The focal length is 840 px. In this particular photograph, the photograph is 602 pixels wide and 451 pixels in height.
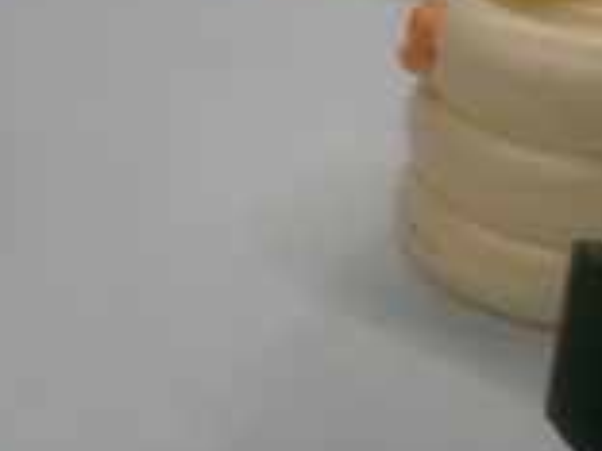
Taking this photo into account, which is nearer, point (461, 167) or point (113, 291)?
point (461, 167)

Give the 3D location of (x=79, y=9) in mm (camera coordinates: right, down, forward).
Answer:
(-136, -133, 501)

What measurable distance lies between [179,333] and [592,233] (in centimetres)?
13.0

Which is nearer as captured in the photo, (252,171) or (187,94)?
(252,171)

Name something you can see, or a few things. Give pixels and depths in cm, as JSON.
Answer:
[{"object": "holder", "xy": [588, 125], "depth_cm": 24.1}]

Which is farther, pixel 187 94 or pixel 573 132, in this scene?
pixel 187 94

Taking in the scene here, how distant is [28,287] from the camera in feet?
0.974

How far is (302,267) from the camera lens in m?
0.312

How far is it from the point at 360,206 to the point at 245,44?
0.161 metres

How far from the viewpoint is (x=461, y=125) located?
0.267 m

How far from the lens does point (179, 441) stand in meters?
0.246

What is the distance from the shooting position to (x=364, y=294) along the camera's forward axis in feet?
0.991

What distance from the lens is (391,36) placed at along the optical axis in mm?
475

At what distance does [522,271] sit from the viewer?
0.900 ft

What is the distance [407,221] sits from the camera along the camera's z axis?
302mm

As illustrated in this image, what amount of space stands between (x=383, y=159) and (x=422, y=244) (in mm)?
86

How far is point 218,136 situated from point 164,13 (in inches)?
5.86

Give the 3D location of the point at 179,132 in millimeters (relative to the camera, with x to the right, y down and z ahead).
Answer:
(-57, -43, 388)
